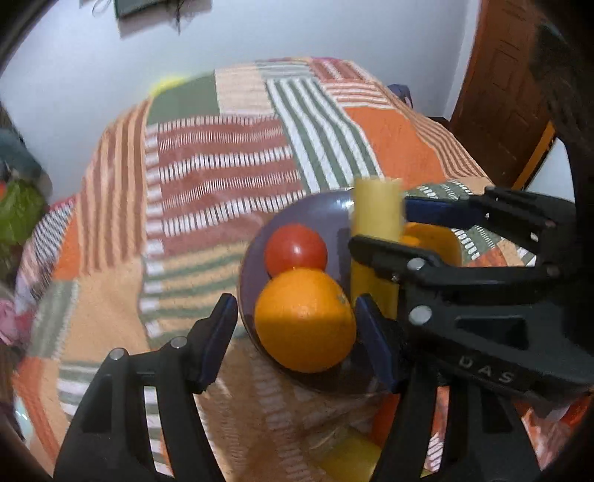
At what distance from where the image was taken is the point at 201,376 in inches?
2.50

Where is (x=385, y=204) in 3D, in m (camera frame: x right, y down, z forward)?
(0.054, -0.022, 0.133)

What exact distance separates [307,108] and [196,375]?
0.358 m

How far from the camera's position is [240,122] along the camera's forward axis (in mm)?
283

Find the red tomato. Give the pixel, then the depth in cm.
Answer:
(296, 250), 16.4 cm

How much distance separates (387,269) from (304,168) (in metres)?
0.204

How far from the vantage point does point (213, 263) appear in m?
0.209

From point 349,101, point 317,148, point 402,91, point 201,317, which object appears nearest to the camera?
point 201,317

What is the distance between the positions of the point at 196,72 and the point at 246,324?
109.8 centimetres

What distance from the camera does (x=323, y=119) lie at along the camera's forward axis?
30.3 centimetres

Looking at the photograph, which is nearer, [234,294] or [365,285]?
[365,285]

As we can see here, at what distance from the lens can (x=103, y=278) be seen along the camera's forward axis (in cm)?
19.1

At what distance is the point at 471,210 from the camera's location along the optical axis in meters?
0.108

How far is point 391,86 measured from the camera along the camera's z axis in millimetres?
1031

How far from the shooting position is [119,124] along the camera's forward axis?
0.237 metres

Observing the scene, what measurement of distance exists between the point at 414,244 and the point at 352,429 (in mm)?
143

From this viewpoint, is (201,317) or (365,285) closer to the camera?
(365,285)

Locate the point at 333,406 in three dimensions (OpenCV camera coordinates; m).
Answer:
(0.024, 0.114, 0.124)
